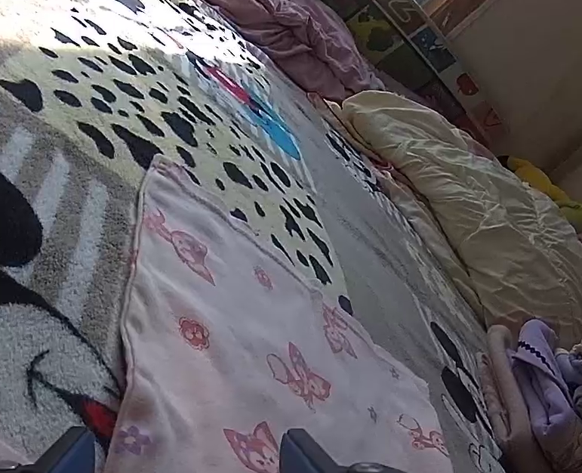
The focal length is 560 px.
**How far away from the viewer does the spot at x=79, y=114 sit?**
0.309 m.

**Between the spot at x=288, y=39 and the spot at x=467, y=412, what's the distance?**
0.965 m.

**Give me the range from the camera to the spot at x=470, y=1.**
1.667 m.

**Give me the range from the camera to the spot at x=288, y=39.**
1.248 m.

**So how far away from us is the spot at x=481, y=115 in this picture?**
1.832 m.

